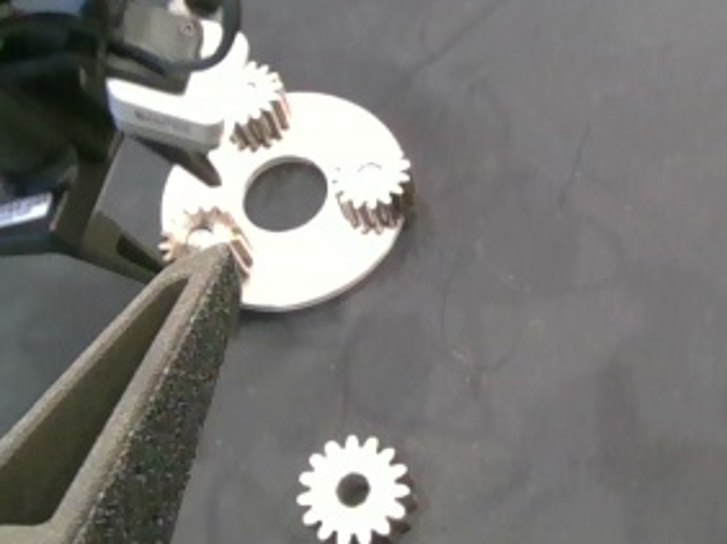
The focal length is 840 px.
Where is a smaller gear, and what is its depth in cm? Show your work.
Location: (372, 186)
Edges: (337, 198), (411, 192)
Apparent size = √((411 − 337)² + (198 − 192)²) = 74 px
Actual size ≈ 3.9 cm
Distance = focal length × actual size ÷ apparent size = 840 × 3.9 ÷ 74 = 44.3 cm
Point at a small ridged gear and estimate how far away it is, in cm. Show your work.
Location: (359, 488)
Edges: (303, 505), (409, 484)
Apparent size = √((409 − 303)² + (505 − 484)²) = 108 px
Actual size ≈ 5.1 cm
Distance = focal length × actual size ÷ apparent size = 840 × 5.1 ÷ 108 = 39.7 cm
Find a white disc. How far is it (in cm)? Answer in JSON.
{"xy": [320, 256], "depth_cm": 45.4}
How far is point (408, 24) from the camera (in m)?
0.529
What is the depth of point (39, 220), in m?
0.335
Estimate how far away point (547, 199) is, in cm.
47.2
